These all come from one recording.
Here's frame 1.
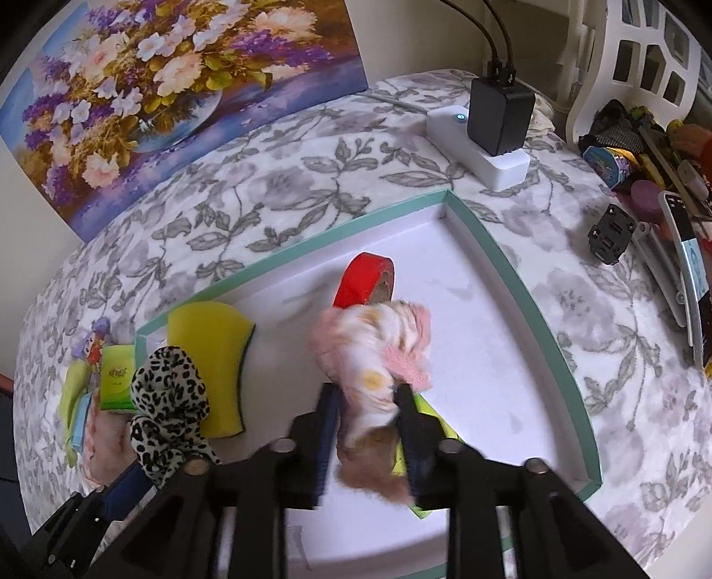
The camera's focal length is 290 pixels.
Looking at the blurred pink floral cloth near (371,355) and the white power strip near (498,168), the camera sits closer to the blurred pink floral cloth.
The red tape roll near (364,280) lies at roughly 5.9 inches from the camera.
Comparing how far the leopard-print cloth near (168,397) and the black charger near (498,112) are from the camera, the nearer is the leopard-print cloth.
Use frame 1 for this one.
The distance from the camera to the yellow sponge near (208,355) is 6.9 inches.
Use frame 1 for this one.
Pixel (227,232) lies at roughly 10.7 inches from the camera.
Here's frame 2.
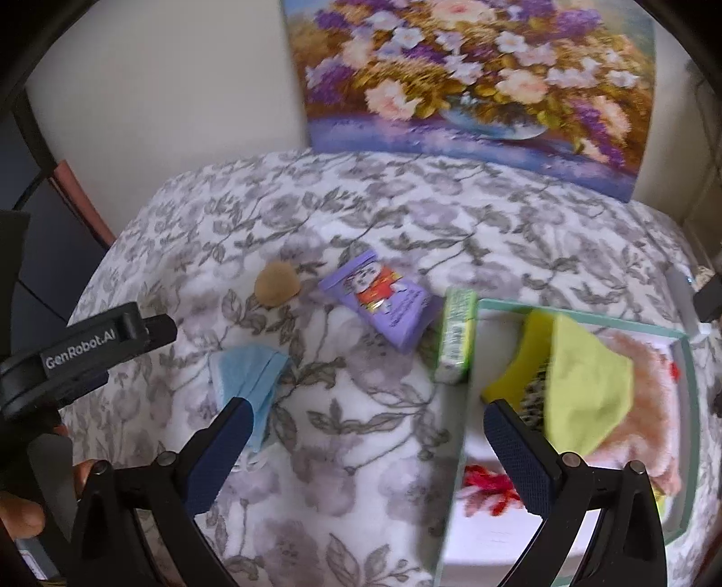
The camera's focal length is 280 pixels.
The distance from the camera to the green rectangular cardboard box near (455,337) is 7.3 inches.
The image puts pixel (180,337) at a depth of 11.0 inches.
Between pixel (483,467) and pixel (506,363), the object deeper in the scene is pixel (506,363).
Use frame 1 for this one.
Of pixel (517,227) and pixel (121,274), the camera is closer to pixel (517,227).
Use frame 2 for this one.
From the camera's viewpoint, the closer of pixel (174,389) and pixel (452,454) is pixel (452,454).
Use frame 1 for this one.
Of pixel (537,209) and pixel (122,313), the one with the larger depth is pixel (122,313).
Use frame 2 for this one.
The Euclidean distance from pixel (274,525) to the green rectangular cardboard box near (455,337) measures 8.2 inches.
